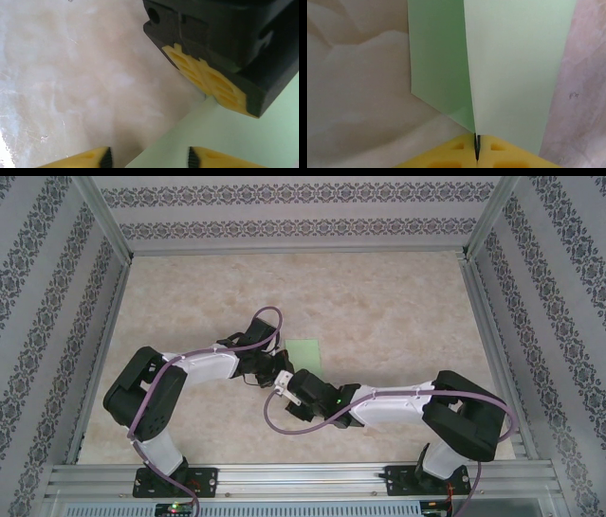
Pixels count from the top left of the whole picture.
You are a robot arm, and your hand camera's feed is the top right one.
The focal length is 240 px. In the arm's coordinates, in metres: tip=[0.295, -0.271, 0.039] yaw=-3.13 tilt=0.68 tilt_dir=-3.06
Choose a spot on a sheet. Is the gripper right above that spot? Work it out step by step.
Sheet: at (522, 35)
Going straight down, the gripper lands at: (447, 119)
Gap right in the image ≈ 0.046 m
Gap up in the image ≈ 0.032 m
Image right, in the arm's axes = (cos(yaw), sin(yaw)) = (cos(-3.13), sin(-3.13)) = (-1.000, -0.012)
Image up, in the arm's axes = (-sin(yaw), cos(yaw)) = (0.012, -1.000)
Move = gap right * image right + gap up * image up = 0.046 * (-1.000, -0.012) + 0.032 * (0.012, -1.000) = (-0.046, -0.033) m
Goal = tip + move = (0.295, -0.271) + (-0.046, -0.033) = (0.249, -0.304) m
Length of the move = sqrt((-0.046)^2 + (-0.033)^2) = 0.057 m
Lined up (within 0.02 m)? 0.057 >= 0.02, so no
